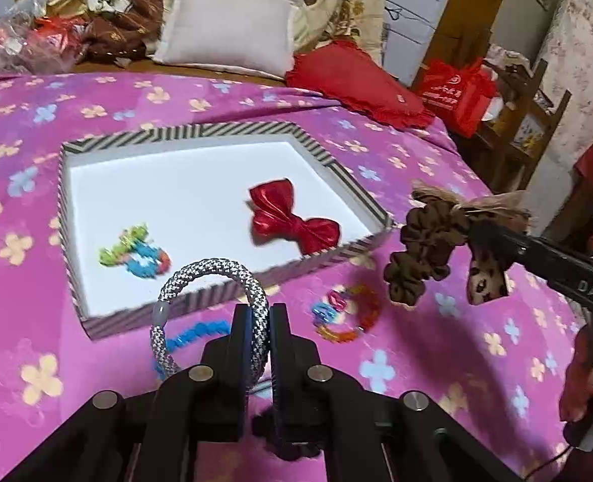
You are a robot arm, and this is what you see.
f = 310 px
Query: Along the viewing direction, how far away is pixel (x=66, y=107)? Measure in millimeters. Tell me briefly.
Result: Roughly 363 mm from the viewpoint.
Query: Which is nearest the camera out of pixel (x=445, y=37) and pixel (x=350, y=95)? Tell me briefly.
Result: Pixel (x=350, y=95).
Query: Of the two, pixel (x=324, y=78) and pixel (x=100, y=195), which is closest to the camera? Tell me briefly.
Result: Pixel (x=100, y=195), I think.
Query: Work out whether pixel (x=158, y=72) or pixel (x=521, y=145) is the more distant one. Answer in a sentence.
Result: Pixel (x=521, y=145) is the farther one.
